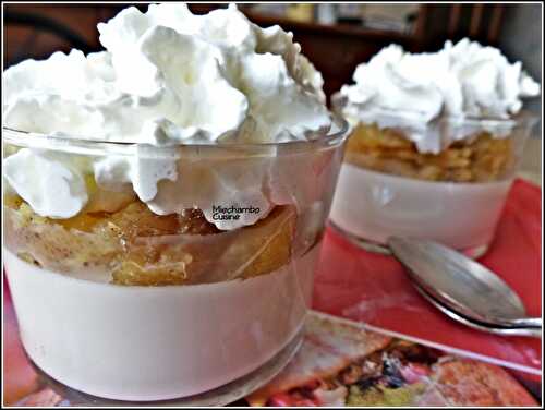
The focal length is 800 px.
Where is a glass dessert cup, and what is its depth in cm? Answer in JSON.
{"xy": [426, 183], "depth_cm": 32.2}
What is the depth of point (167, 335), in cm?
22.0
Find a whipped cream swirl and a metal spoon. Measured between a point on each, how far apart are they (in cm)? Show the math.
Whipped cream swirl: at (438, 92), depth ≈ 31.2 cm
Metal spoon: at (461, 284), depth ≈ 29.0 cm
Gap across the image ≈ 7.2 cm
Depth gap = 31.2 − 29.0 = 2.2 cm
Total distance = √(gap across the image² + depth gap²) = √(7.2² + 2.2²) = 7.5 cm
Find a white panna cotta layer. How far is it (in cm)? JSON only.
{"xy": [157, 329], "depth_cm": 21.9}
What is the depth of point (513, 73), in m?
0.331
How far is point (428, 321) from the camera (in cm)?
28.0
